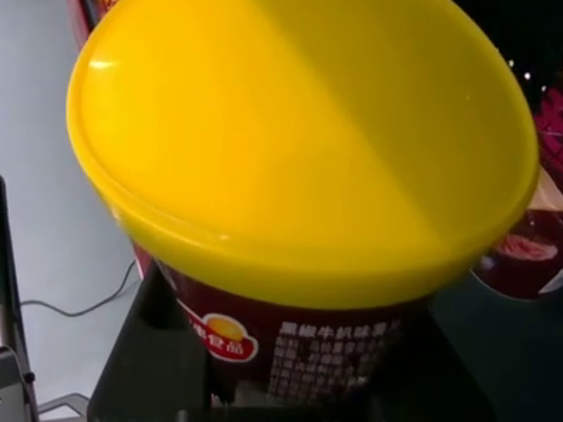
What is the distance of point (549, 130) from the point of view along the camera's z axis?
249 mm

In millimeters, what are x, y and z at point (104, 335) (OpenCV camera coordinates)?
(-496, 351, 1267)

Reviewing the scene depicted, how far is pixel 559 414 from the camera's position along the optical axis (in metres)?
0.282

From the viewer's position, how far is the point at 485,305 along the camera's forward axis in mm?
315

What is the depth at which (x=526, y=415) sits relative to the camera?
0.918 feet

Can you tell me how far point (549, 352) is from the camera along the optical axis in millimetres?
301

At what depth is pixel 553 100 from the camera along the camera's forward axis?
243 millimetres

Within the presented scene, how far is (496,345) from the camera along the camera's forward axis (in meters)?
0.301

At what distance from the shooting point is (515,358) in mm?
298

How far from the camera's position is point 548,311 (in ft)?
1.034
